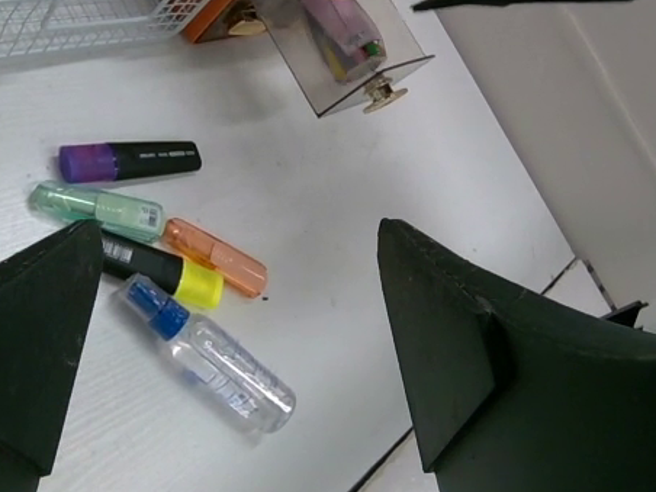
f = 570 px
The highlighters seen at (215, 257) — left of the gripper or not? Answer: Yes
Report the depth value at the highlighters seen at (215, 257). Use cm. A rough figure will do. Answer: 39 cm
